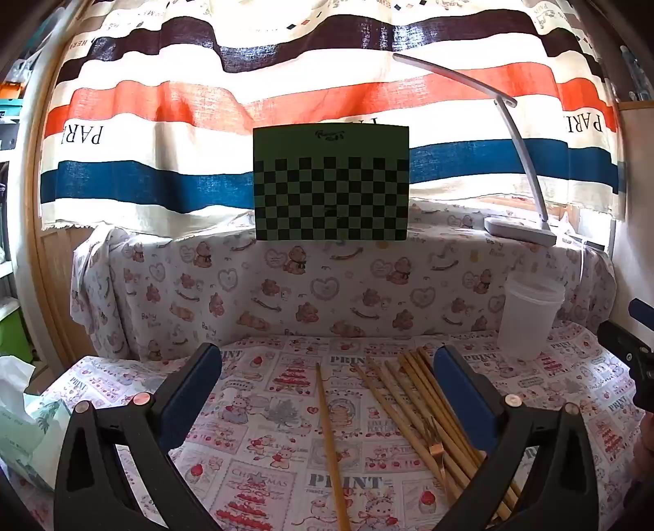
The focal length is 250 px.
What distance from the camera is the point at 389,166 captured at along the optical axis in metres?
0.249

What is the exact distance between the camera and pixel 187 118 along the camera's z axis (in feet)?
0.843

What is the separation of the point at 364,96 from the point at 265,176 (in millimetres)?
260

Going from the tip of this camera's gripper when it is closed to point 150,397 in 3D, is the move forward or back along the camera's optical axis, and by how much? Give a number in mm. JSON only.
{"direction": "back", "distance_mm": 70}

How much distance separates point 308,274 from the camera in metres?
0.316

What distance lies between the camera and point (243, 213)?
0.359 m

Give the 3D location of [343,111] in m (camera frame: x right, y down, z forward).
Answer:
(0.030, -0.271, 0.358)

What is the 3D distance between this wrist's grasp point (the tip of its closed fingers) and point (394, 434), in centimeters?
13.4

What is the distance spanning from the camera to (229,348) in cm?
32.5

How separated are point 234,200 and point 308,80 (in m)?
0.208

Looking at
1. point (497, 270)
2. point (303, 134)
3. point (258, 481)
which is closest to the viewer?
point (258, 481)

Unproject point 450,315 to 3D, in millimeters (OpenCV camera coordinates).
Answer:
(181, 61, 329)

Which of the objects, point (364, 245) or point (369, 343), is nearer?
point (364, 245)

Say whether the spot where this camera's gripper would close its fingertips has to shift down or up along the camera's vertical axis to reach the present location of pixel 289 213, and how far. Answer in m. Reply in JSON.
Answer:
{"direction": "up", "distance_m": 0.101}

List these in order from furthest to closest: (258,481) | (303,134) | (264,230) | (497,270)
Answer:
(497,270), (264,230), (303,134), (258,481)

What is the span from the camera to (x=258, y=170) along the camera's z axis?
0.837 ft

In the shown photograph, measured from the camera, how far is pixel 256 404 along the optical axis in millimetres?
217

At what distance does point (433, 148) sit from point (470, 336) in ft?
1.026

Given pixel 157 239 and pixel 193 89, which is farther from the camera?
pixel 157 239

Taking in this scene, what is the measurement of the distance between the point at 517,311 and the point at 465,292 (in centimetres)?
8.4

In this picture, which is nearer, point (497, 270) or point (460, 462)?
point (460, 462)

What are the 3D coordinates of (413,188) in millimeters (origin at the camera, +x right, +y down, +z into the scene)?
(149, -142, 390)

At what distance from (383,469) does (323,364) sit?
0.156 m

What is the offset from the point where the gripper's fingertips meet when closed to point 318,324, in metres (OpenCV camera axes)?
(-0.010, 0.035, 0.206)

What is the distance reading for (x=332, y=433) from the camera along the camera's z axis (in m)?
0.188

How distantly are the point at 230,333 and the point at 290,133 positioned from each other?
27.6cm

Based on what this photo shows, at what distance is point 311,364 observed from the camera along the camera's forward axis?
289 mm
